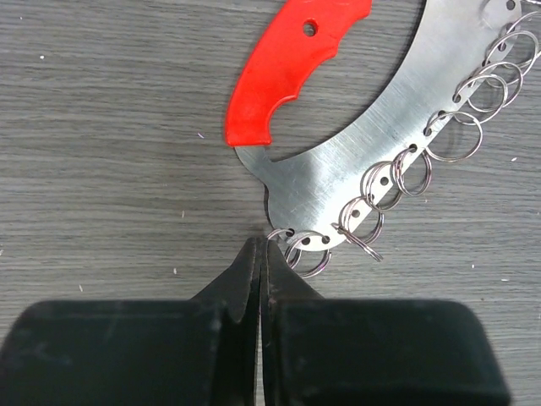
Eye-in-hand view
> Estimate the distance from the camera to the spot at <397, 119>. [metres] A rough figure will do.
0.15
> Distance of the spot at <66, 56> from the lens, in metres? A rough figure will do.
0.13
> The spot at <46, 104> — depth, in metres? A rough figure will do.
0.13
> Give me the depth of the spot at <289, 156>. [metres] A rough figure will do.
0.15
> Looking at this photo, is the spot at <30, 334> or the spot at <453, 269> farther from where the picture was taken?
spot at <453, 269>
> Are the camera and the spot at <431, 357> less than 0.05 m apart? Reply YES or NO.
YES
